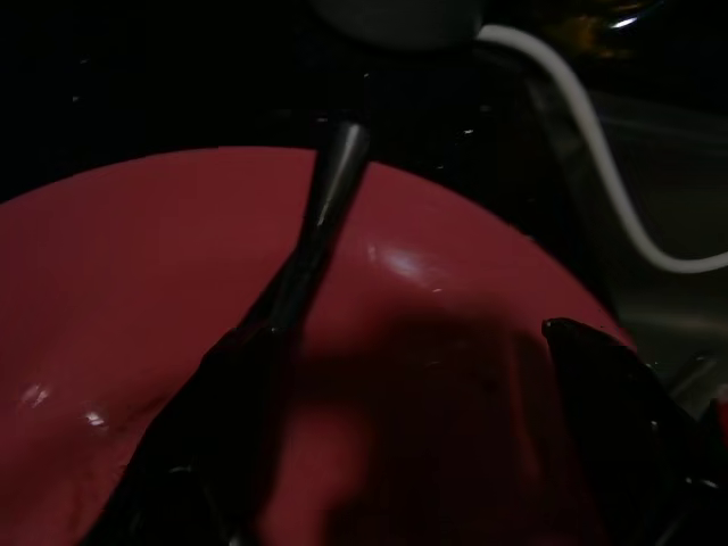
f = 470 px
**The spot at (90, 323) or the spot at (94, 479): which one is nearer the camera?**
spot at (94, 479)

**The spot at (38, 385) or the slim dark utensil handle at pixel (330, 193): which one is nearer the camera?**
spot at (38, 385)

**The spot at (10, 415) or the spot at (250, 251): which one is nearer the camera?**
spot at (10, 415)

**What depth does the camera see the spot at (352, 231) at in inches? No need to be exact. Digits only.**
6

**What distance is the spot at (218, 190) from the camera at in inches? No need to be exact. Digits only.**
6

